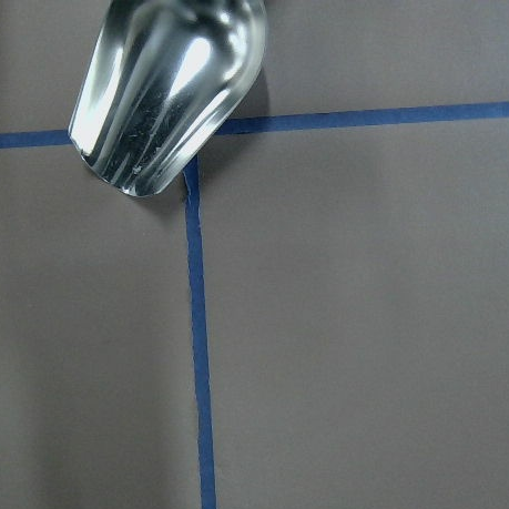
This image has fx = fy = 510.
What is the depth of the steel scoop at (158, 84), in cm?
31.1
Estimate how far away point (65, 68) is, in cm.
34.3
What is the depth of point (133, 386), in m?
0.347
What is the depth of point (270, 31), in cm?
33.9
